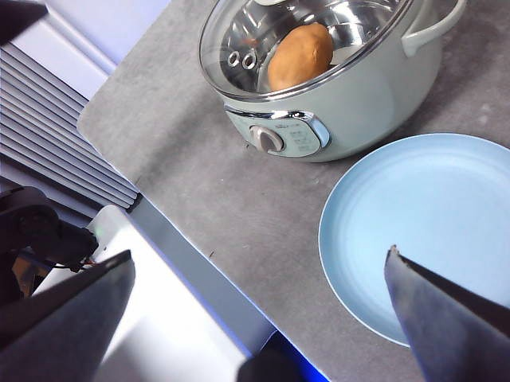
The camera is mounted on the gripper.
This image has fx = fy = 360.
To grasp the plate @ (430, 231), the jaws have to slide right.
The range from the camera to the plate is 13.2 inches.
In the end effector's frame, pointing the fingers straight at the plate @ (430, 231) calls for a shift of 6.2 inches to the right and 3.4 inches down.
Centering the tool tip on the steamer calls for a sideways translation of 2.6 inches to the right.
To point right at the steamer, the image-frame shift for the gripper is up.
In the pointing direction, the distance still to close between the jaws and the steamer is 8.4 inches.
